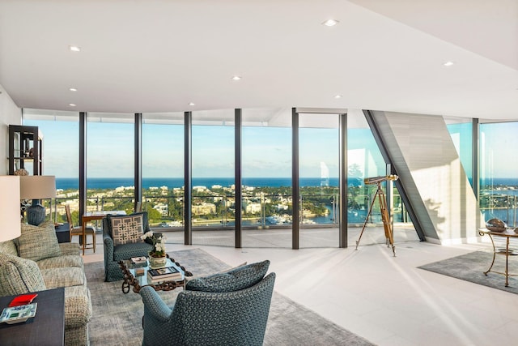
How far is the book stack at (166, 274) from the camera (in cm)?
345.1
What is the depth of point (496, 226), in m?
4.543
